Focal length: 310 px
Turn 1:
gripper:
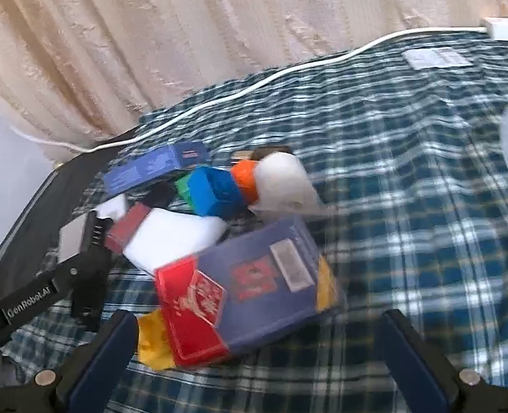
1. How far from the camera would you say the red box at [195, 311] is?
5.8 inches
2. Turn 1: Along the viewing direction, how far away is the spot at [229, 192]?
8.6 inches
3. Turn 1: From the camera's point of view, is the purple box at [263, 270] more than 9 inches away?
nope
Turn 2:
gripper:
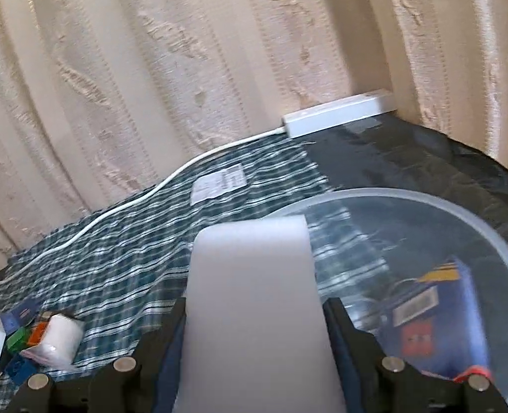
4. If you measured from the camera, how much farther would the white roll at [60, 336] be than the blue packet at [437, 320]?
4.3 inches
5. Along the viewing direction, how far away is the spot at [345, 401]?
3.1 inches
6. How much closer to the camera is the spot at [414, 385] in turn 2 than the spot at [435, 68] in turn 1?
9.2 inches
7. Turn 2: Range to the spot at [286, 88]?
18.3 inches
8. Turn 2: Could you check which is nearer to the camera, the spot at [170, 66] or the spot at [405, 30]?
the spot at [405, 30]
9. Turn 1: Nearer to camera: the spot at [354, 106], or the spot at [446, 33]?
the spot at [354, 106]
